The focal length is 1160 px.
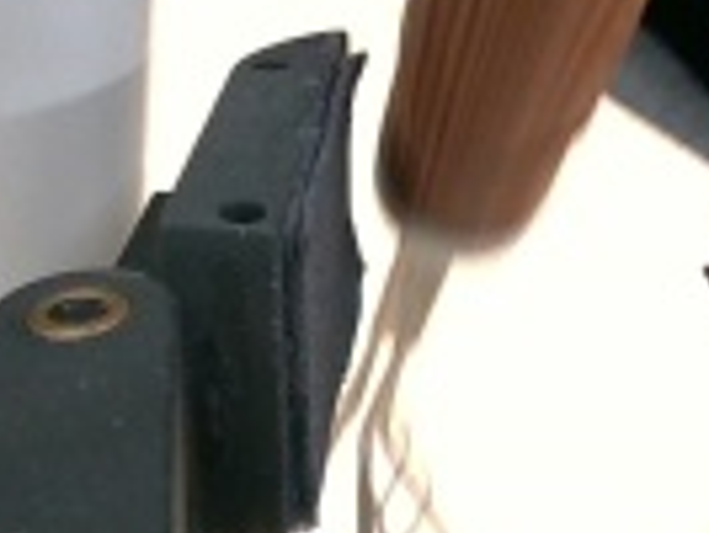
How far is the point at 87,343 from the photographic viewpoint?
7.2cm

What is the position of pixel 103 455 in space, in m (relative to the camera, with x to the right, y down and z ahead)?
(-0.013, 0.010, 0.063)

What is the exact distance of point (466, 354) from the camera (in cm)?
46.3

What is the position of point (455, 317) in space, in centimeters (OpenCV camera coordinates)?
(4.2, 2.0, 47.3)

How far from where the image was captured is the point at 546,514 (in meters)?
0.426

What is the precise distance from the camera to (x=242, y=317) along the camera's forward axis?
80 millimetres

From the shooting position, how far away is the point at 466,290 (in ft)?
1.576

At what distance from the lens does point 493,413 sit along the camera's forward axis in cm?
44.8

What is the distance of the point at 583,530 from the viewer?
0.424 meters

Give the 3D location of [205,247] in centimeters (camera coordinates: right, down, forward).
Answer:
(-1.0, -0.1, 7.9)

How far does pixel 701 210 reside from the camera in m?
0.530

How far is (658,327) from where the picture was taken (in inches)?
19.07
